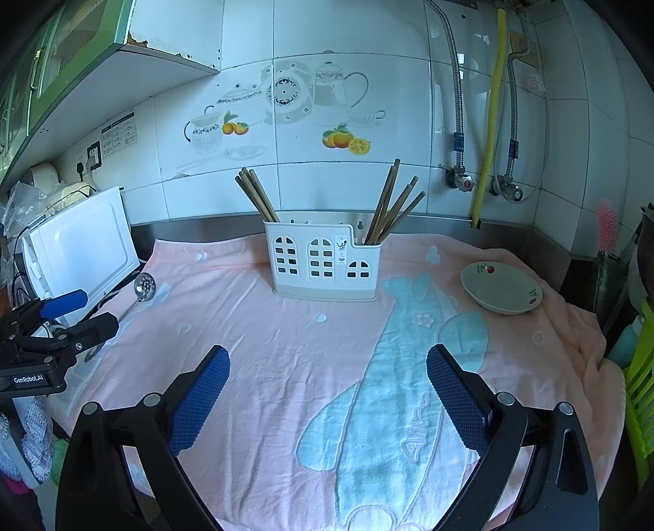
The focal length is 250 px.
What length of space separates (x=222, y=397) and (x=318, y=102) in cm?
54.0

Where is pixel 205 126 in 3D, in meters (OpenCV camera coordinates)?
(-0.276, -0.348, 0.449)

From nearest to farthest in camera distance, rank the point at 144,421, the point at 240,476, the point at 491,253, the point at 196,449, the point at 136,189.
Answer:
the point at 144,421 < the point at 240,476 < the point at 196,449 < the point at 491,253 < the point at 136,189

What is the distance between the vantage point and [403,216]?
348 mm

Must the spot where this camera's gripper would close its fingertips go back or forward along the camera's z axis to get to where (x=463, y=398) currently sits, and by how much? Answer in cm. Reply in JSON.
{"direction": "back", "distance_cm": 5.7}

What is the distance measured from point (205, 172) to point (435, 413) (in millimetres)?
642

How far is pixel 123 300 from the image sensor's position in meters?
0.424

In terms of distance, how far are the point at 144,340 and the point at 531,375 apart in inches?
24.45

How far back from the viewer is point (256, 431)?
23.5 centimetres

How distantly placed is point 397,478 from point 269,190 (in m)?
0.559

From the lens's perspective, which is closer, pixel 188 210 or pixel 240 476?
pixel 240 476

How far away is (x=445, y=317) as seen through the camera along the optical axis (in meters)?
0.394

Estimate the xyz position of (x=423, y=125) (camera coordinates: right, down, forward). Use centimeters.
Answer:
(20.0, -31.5, 42.3)

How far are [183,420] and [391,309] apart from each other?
1.289ft

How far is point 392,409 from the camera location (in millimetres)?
257

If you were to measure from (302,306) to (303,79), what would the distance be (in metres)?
0.454

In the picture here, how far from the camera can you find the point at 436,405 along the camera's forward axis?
25.4cm

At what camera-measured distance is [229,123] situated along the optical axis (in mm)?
448

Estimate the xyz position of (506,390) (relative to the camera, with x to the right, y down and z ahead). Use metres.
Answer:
(0.242, 0.151, 0.249)

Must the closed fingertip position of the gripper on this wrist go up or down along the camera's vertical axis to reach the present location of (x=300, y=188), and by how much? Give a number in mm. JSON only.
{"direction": "up", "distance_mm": 232}

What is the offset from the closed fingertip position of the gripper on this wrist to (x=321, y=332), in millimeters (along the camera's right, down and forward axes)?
(-9, 46, 249)

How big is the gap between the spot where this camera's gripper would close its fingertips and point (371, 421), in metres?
0.178

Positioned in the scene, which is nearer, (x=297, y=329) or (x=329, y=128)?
(x=297, y=329)

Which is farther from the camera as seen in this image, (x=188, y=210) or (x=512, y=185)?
(x=188, y=210)

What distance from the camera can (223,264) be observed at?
0.549 meters

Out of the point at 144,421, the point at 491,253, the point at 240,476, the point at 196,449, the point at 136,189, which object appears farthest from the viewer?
the point at 136,189

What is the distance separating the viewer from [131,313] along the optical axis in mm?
402
